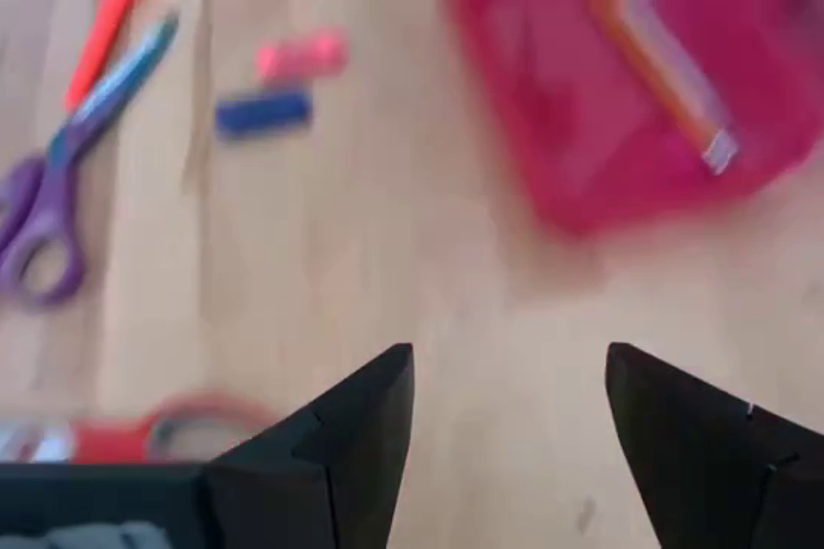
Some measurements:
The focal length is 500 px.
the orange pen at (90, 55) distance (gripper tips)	31.1 cm
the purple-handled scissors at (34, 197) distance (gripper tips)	26.3 cm
